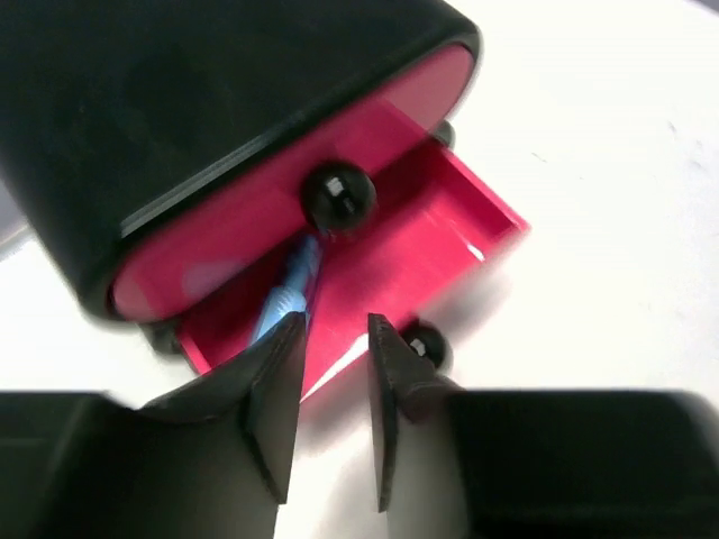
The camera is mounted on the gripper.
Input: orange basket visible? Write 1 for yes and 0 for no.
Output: 0
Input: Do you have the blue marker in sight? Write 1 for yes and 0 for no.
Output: 1
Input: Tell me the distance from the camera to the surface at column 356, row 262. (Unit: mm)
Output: 248 mm
